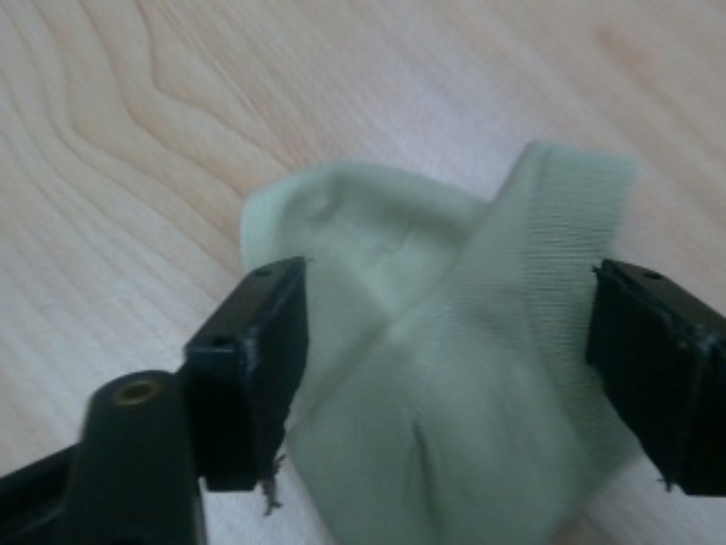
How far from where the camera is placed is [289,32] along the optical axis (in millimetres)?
146

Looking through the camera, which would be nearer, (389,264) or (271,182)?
(389,264)

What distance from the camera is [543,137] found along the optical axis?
5.14 inches

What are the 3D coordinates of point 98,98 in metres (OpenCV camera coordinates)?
(-0.074, -0.049, 0.145)

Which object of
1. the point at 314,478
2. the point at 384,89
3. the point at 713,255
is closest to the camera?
the point at 314,478

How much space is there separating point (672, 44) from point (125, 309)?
0.167m

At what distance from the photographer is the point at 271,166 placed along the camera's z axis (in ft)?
0.441

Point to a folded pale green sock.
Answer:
(454, 339)

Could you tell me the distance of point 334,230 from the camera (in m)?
0.108

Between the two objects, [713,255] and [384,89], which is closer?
[713,255]

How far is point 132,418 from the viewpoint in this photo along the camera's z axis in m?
0.062

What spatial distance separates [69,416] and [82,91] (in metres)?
0.090

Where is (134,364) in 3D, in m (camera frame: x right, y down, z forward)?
(-0.054, 0.022, 0.123)

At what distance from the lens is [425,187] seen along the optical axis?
0.106 meters

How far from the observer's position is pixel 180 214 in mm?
133

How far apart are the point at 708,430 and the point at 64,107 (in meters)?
0.168

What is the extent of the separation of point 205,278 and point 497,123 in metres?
0.088

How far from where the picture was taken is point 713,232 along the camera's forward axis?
11.9 centimetres
